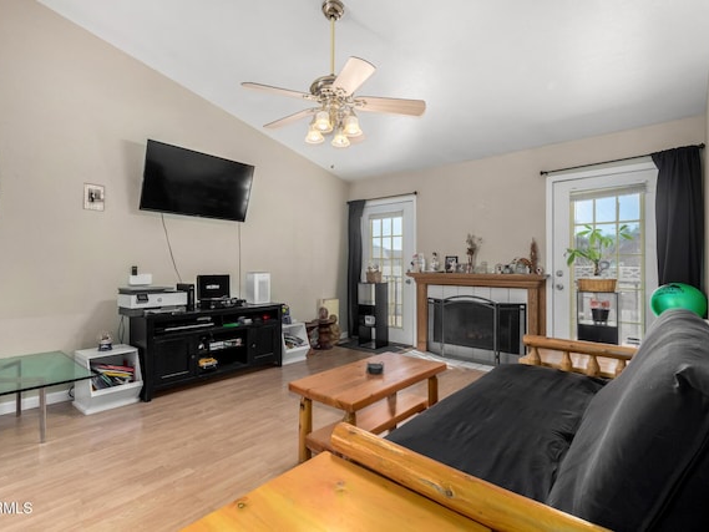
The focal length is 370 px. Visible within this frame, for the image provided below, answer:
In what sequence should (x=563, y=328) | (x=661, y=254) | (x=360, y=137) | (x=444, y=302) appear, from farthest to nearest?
(x=444, y=302) > (x=563, y=328) > (x=661, y=254) > (x=360, y=137)

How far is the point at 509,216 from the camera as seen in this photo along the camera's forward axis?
4.24m

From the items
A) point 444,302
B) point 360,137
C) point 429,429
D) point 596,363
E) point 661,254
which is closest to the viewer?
point 429,429

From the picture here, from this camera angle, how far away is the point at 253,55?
10.2ft

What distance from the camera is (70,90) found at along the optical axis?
3.05 m

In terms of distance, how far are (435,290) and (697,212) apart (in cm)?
250

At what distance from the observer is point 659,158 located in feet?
10.7

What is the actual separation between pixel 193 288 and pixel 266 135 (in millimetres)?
2165

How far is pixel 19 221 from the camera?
2821 mm

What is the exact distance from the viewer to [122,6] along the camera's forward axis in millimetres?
2826

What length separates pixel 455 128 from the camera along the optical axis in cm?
387

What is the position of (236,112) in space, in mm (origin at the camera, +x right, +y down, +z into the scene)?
(-1342, -1730, 4114)

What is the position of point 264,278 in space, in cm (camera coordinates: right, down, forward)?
(-101, 14, 410)

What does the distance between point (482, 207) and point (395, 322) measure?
1.98m

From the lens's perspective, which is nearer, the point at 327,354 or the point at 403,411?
the point at 403,411

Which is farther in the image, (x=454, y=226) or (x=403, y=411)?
(x=454, y=226)

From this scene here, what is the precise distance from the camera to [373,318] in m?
5.19

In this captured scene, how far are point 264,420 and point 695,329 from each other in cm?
249

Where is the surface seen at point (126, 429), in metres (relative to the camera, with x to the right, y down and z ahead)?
(-1.60, 1.14, 2.52)

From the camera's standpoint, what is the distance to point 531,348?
2.48m

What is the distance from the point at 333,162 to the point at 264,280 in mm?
2016

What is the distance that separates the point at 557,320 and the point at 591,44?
2.54 metres

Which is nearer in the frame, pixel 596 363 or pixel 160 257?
pixel 596 363
